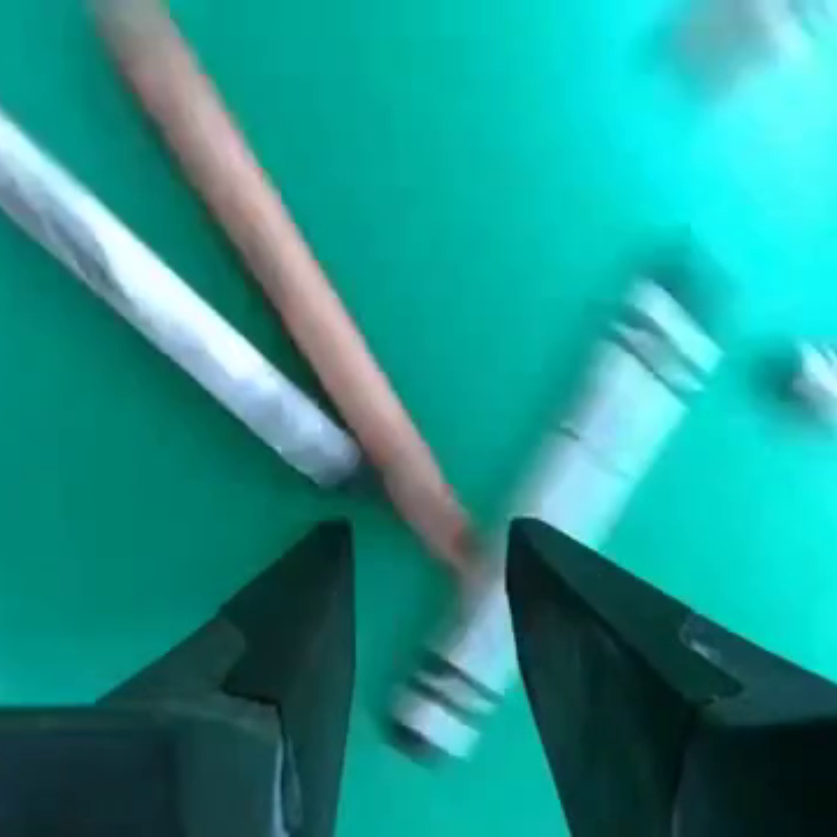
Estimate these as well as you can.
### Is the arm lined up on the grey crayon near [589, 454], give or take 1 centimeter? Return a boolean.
false

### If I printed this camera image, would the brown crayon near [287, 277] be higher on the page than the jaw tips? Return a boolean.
True.

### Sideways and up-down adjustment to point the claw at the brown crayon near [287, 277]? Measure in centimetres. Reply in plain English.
Slide 2.0 centimeters to the left and 3.9 centimeters up.

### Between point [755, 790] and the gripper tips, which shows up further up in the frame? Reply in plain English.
The gripper tips are further up in the frame.

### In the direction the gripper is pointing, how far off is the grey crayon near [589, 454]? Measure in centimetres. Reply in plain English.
Approximately 1.1 centimeters.

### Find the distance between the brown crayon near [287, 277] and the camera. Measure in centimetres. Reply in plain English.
Depth: 10.1 centimeters.

